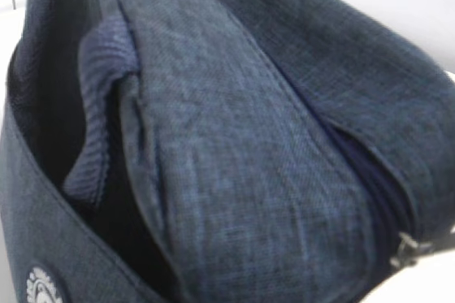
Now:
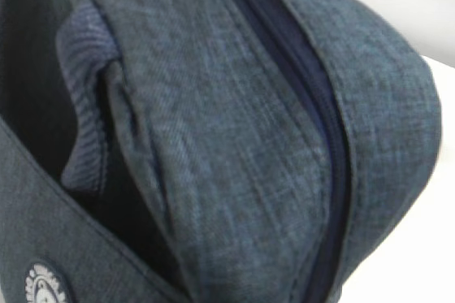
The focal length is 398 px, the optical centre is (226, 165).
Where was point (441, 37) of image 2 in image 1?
[453, 53]
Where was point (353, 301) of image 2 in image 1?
out of view
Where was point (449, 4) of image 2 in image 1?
out of view
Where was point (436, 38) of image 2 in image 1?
[448, 54]
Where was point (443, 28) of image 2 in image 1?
out of view
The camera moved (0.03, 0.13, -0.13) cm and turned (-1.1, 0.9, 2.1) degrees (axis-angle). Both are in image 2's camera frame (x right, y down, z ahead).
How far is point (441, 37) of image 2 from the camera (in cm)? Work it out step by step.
Match in image 1: (453, 53)
Lens distortion: small
Corrected for the turn = (453, 53) rotated by (1.1, -0.9, -2.1) degrees = (442, 38)
Shift in x = 442 - 441 = 1 px, too small to triangulate
Estimated depth ≈ 54.2 cm
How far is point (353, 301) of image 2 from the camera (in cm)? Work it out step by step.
Match in image 1: out of view, so can't triangulate
Estimated depth ≈ 27.2 cm
